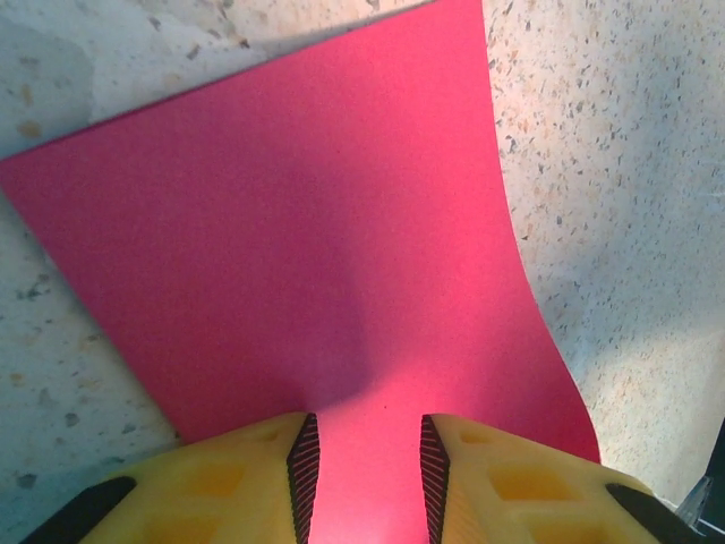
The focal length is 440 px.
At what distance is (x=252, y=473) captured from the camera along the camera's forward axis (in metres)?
0.065

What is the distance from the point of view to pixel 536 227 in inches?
5.33

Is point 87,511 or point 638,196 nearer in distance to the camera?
point 87,511

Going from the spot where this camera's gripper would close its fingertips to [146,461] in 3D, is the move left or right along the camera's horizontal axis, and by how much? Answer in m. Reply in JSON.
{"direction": "left", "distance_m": 0.035}

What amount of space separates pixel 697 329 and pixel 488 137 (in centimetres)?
31.1

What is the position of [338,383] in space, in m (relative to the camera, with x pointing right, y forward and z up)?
(-0.005, 0.096, -0.024)

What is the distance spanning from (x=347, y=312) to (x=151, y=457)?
44 mm

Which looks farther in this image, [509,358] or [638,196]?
[638,196]

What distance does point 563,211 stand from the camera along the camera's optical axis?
14.4 cm

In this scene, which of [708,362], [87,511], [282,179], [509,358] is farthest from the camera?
[708,362]

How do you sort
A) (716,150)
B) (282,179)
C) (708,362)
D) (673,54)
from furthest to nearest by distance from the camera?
(708,362) > (716,150) > (673,54) > (282,179)

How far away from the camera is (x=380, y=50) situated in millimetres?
82

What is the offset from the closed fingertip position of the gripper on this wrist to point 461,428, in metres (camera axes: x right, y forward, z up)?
(0.017, -0.013, 0.006)

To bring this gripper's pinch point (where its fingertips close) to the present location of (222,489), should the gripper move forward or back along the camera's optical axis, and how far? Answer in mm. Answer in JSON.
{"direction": "back", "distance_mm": 29}

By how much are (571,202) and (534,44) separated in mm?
55

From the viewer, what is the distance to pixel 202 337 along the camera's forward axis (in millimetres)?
73

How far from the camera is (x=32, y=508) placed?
0.063 m

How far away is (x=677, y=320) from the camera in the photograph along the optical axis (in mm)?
277

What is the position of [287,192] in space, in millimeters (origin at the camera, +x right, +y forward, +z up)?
(-13, 77, 14)

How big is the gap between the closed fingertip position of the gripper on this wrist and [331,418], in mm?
9

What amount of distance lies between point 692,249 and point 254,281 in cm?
28.3

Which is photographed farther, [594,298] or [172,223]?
[594,298]

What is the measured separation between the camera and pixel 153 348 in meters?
0.068

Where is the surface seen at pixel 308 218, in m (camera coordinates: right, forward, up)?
(-0.010, 0.081, 0.010)

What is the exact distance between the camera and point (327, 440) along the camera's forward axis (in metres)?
0.098

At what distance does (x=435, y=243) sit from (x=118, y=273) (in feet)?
0.222

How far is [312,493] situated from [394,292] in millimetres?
45
